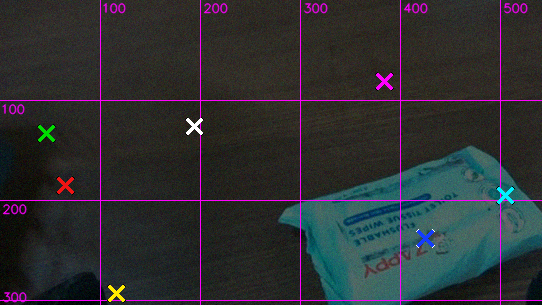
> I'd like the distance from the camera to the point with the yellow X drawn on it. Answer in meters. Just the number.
0.244
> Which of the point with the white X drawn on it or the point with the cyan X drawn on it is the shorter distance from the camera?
point with the cyan X drawn on it
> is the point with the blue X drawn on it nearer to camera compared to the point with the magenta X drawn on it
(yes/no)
Yes
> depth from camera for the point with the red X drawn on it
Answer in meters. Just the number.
0.305
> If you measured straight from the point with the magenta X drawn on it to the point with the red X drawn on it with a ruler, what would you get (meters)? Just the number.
0.248
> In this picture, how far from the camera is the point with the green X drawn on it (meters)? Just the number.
0.344
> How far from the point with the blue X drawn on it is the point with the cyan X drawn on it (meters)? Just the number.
0.051
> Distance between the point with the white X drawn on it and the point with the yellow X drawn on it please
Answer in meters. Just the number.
0.130
